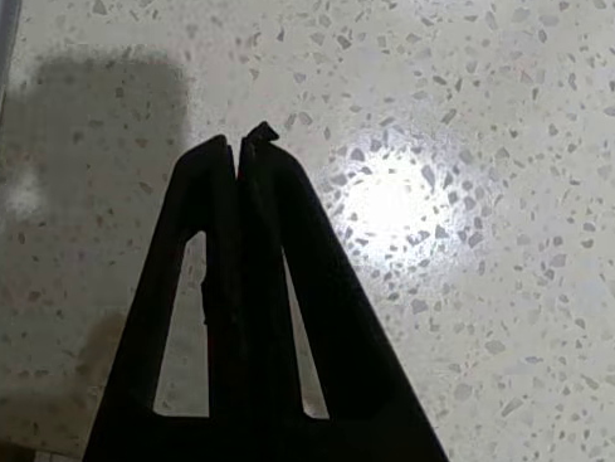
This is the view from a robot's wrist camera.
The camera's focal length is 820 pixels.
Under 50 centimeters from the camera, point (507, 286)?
Yes.
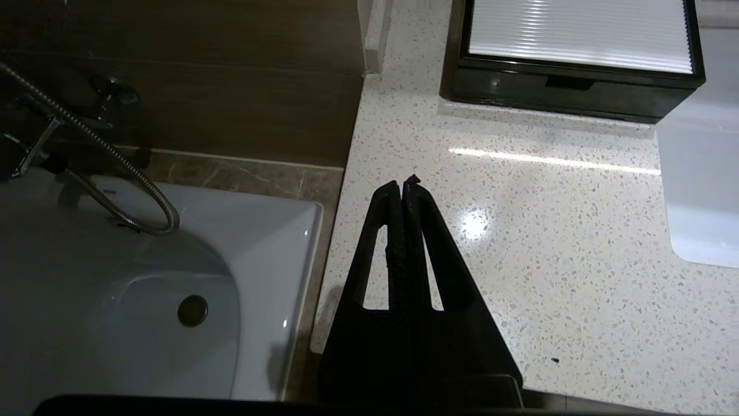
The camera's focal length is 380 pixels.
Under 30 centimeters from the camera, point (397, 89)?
No.
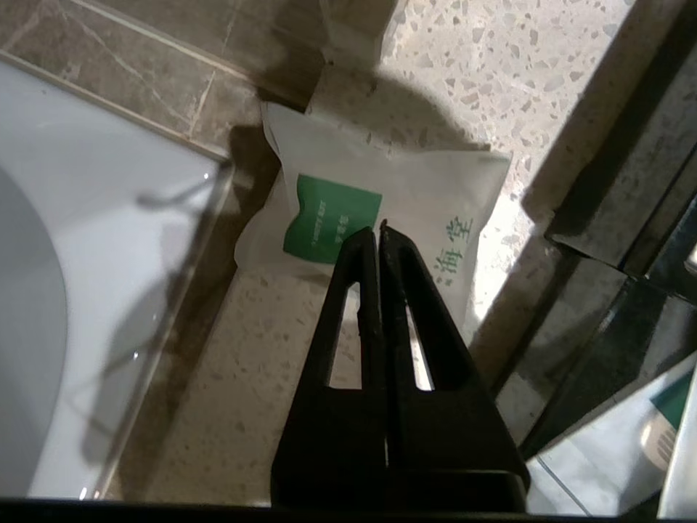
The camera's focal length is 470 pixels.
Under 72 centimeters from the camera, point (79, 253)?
Yes.
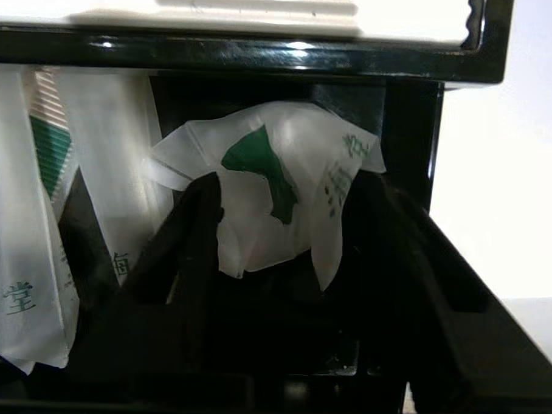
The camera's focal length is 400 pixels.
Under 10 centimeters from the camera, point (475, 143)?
No.
